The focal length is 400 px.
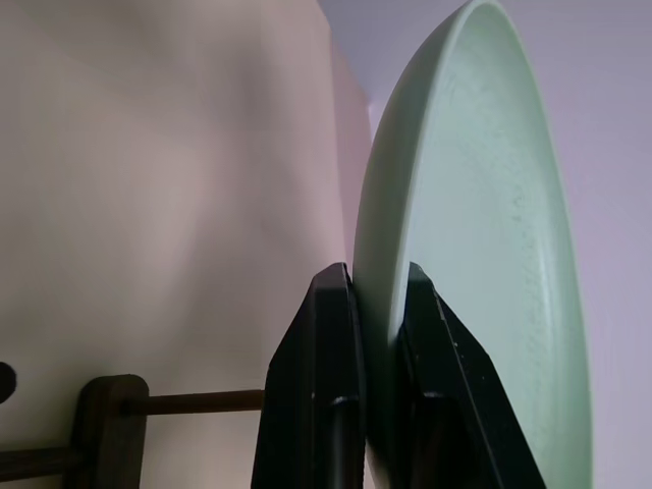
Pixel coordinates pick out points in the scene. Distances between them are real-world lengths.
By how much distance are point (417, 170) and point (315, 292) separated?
0.028 meters

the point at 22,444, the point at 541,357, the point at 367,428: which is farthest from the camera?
the point at 541,357

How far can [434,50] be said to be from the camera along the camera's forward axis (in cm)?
8.6

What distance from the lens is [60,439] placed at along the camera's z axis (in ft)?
0.547

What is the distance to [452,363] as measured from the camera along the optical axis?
0.062m

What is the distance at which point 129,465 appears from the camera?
173mm

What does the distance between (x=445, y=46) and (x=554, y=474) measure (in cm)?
18.4

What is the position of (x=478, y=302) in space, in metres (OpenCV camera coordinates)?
(0.065, 0.024, 0.168)

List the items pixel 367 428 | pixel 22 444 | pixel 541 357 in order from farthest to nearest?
pixel 541 357 > pixel 22 444 > pixel 367 428

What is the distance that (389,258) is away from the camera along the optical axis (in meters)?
0.069

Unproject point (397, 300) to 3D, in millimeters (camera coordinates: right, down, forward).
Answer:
(13, 9, 68)

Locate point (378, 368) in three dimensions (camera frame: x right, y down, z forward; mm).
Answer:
(10, 21, 68)

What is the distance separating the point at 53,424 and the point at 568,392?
237 mm

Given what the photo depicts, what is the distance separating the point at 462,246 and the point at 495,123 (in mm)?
58

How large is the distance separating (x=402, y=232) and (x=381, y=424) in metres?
0.032

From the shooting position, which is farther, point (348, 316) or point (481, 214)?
point (481, 214)

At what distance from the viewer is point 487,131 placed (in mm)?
169

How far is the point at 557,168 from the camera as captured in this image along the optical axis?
0.669 ft

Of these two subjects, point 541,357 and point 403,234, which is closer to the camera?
point 403,234

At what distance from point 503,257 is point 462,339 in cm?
13.6

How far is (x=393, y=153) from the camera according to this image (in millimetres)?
75

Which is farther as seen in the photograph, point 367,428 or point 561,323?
point 561,323

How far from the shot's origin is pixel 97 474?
16.1 cm
